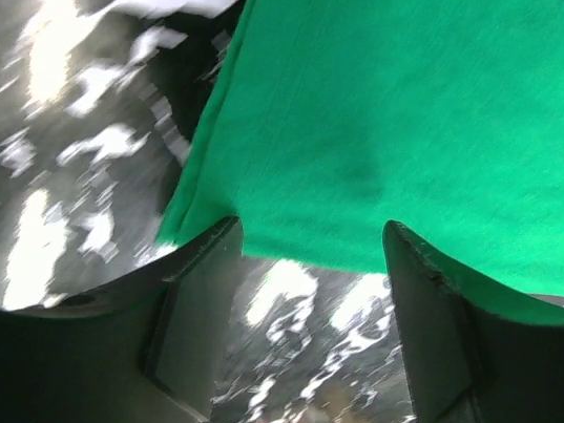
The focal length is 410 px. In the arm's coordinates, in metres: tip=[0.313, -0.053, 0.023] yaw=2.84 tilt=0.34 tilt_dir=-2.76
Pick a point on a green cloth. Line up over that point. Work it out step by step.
Green cloth: pixel (439, 78)
Where the gripper would land: (302, 208)
Offset right in the image ≈ 0.049 m
Offset up in the image ≈ 0.049 m
Image right, in the arm's axes = (cos(yaw), sin(yaw)) = (cos(2.84), sin(2.84)) = (-0.955, 0.297)
Image up, in the arm's axes = (-sin(yaw), cos(yaw)) = (-0.297, -0.955)
Move = offset right · image right + offset up · image up = 0.049 · (-0.955, 0.297) + 0.049 · (-0.297, -0.955) = (-0.061, -0.032) m
Goal = tip + move = (0.313, -0.053) + (-0.061, -0.032) = (0.252, -0.085) m
Length of the move = √((-0.061)² + (-0.032)²) = 0.069 m
Lined up before moving (within 0.02 m)? 0.069 ≥ 0.02, so no
